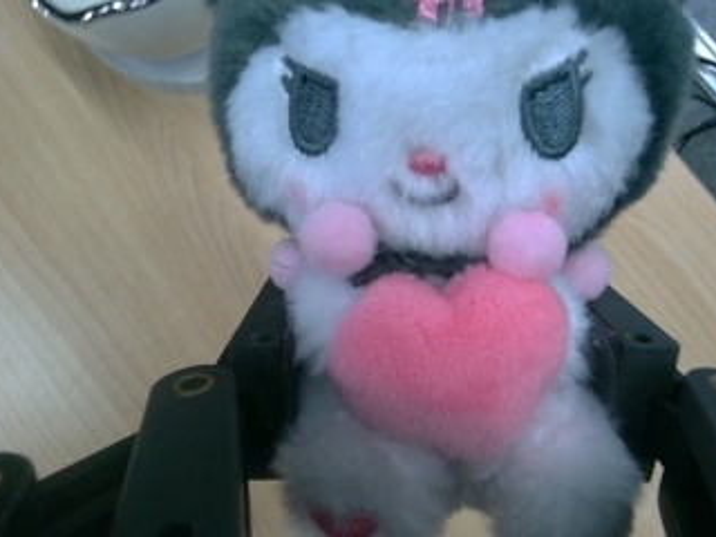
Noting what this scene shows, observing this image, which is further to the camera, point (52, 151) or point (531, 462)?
point (52, 151)

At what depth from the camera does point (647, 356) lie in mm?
72

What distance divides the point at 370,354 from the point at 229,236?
25.7 cm

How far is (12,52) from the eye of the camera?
32.2cm

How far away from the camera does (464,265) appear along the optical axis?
70mm

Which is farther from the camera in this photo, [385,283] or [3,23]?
[3,23]

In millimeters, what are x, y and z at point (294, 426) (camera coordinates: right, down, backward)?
(-10, 25, -78)

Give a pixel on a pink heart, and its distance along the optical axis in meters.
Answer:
[450,354], 0.064 meters

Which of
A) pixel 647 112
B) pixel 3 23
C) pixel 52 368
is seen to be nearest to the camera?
pixel 647 112

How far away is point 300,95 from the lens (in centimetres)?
6.8

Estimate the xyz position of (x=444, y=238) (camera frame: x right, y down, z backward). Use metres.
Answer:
(0.012, -0.004, -0.068)

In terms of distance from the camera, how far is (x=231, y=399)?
0.220ft

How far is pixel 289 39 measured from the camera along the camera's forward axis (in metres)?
0.066

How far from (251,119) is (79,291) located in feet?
0.916

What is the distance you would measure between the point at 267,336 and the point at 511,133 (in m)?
0.047

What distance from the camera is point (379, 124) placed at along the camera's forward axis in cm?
6.6

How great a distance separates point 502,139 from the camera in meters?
0.064

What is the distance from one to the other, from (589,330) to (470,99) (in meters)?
0.043
